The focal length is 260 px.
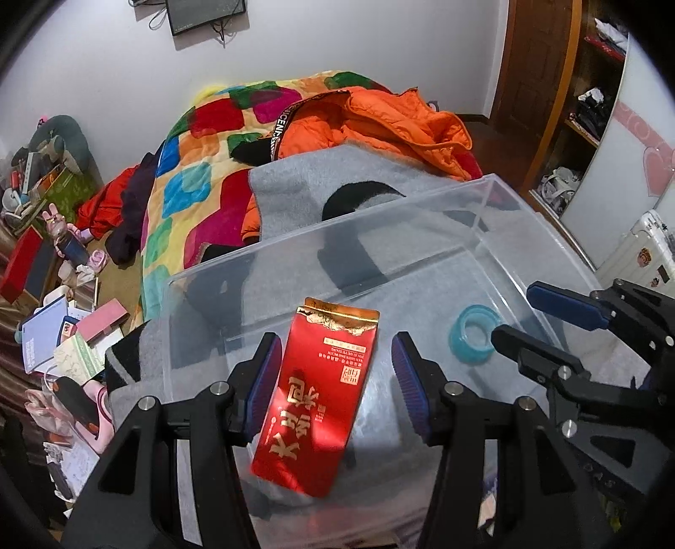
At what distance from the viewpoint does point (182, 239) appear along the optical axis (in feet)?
1.310

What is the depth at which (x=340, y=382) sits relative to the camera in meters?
0.150

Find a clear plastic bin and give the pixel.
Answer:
(422, 219)

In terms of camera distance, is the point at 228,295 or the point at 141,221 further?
the point at 141,221

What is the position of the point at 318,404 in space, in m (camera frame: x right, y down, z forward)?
(-0.012, 0.083, 0.148)

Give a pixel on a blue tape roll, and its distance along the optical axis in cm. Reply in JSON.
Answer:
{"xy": [474, 338], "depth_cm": 16.3}

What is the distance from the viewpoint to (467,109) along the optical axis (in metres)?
1.740

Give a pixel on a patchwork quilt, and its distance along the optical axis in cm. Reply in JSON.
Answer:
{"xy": [202, 160], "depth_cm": 50.7}

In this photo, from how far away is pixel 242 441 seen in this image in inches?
2.38

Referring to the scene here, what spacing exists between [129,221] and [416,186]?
750 mm

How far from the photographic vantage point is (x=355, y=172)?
1.028ft

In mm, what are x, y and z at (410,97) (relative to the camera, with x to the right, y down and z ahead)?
(177, -429, 512)

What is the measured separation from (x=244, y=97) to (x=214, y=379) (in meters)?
0.742

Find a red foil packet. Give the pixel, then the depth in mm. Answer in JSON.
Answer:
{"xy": [316, 392], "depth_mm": 150}

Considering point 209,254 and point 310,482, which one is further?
point 209,254

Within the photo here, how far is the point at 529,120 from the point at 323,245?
218.7 centimetres

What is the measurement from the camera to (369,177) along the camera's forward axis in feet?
1.032

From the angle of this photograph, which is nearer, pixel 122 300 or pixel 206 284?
pixel 206 284

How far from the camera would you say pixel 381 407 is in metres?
0.156

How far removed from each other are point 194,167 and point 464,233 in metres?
0.566

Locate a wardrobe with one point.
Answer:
(590, 105)

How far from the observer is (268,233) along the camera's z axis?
0.313m
